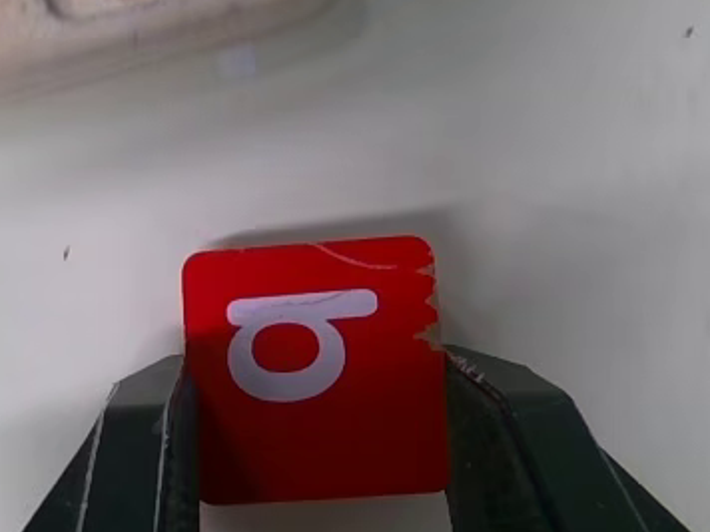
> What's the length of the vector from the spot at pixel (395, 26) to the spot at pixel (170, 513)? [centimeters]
8.4
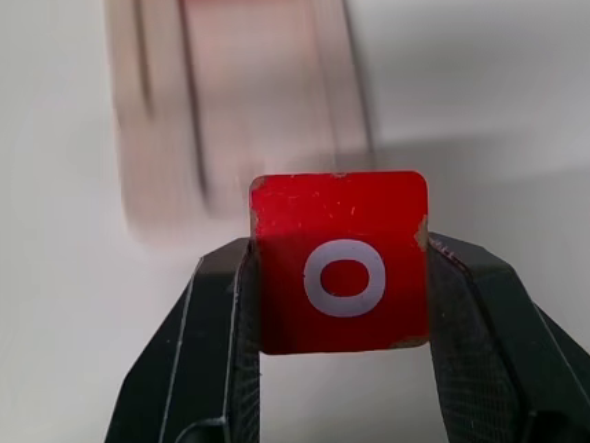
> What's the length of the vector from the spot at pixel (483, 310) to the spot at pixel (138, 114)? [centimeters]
10.9
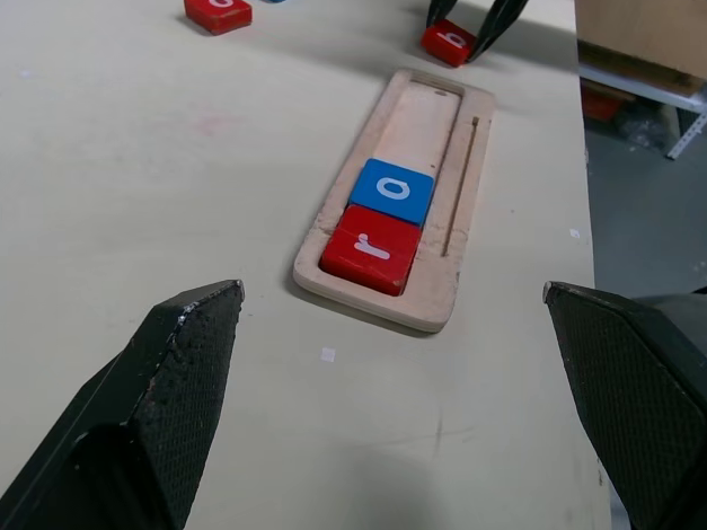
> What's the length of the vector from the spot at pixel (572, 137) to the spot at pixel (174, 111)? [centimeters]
22.3
